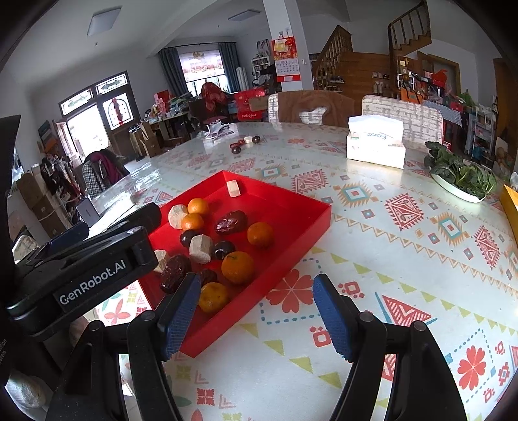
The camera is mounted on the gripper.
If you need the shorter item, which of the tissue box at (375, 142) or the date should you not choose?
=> The tissue box
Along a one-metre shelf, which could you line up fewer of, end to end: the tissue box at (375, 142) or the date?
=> The tissue box
